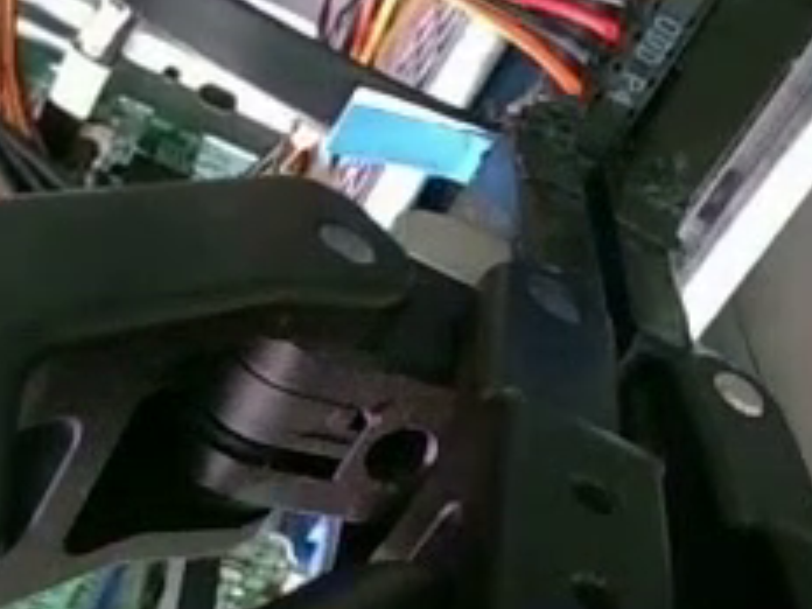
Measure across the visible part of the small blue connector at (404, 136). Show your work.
Real size ~ 1.7 cm
Edges: (338, 123), (489, 153)
Apparent size = sqrt((489 - 338)**2 + (153 - 123)**2) = 154 px
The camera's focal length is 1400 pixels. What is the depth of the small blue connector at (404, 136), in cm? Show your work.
Depth = focal length * real size / apparent size = 1400 * 1.7 / 154 = 15.5 cm
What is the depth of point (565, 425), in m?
0.10
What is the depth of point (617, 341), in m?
0.13
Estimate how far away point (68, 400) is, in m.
0.09
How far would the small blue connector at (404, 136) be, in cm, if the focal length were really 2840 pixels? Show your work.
Depth = focal length * real size / apparent size = 2840 * 1.7 / 154 = 31.4 cm
